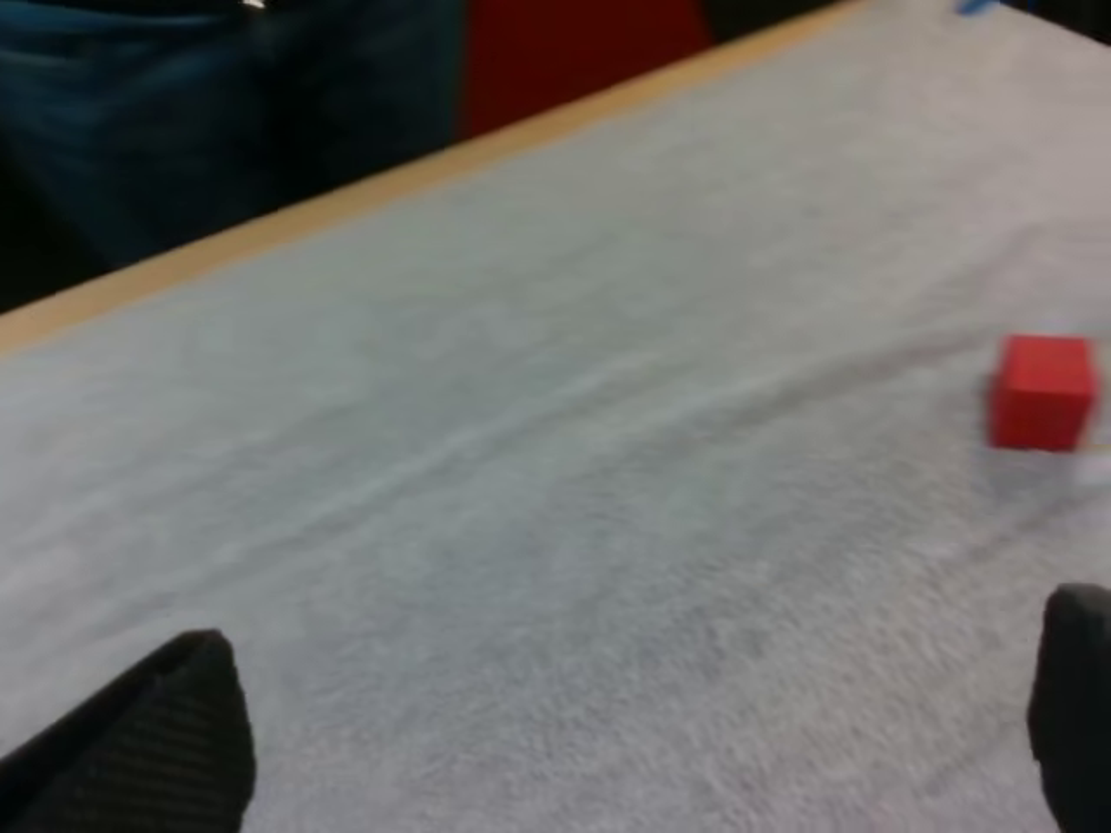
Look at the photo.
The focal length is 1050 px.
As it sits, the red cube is 3 centimetres tall.
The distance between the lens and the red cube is 47 centimetres.
